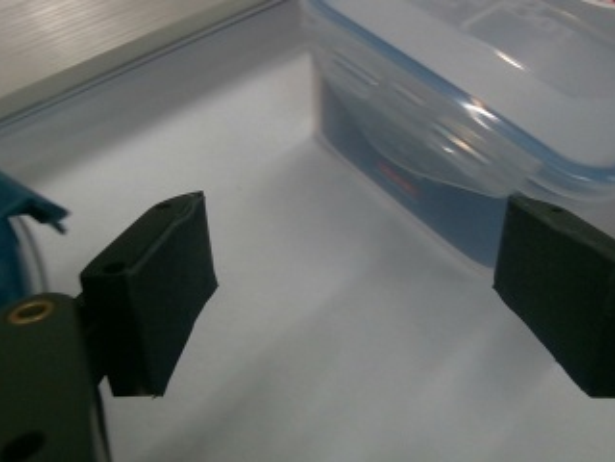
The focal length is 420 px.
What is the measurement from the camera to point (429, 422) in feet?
0.427

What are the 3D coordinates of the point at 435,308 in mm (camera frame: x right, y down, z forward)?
(47, 29, 151)

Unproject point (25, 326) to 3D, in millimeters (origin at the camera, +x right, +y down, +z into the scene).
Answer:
(-44, 15, 67)

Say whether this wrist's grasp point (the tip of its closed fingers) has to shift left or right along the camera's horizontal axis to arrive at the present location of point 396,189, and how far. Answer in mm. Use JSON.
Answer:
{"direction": "right", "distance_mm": 28}

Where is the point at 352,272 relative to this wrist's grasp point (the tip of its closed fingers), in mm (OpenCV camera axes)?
(8, 20, 52)

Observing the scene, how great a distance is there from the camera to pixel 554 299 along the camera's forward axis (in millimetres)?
85

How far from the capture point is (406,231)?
0.168 metres

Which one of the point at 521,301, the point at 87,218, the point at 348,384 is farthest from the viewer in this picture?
the point at 87,218

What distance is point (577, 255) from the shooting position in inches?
3.08

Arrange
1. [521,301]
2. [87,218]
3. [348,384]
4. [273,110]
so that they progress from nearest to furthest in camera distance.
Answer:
[521,301] < [348,384] < [87,218] < [273,110]

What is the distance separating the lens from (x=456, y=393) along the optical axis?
135 mm

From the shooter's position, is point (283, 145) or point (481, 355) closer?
point (481, 355)

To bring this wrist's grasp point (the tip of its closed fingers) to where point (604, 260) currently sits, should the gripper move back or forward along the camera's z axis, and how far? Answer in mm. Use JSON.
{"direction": "back", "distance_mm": 35}

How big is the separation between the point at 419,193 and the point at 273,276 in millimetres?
67

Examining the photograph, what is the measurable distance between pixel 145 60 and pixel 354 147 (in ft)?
0.403

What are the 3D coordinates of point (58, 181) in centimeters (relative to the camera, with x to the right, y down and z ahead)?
(-10.6, -2.1, 18.3)

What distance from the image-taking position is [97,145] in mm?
194

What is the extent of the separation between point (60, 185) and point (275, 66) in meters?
0.119

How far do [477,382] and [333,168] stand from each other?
0.103m

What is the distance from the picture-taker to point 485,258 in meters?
0.157

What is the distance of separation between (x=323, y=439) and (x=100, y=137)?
0.162 meters

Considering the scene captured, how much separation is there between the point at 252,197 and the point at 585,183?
12.0cm

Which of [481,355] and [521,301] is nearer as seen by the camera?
[521,301]

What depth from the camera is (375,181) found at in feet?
0.595

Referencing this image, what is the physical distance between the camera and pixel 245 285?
156 millimetres

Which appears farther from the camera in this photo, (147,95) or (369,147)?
(147,95)

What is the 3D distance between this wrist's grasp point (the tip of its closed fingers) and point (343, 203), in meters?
0.070
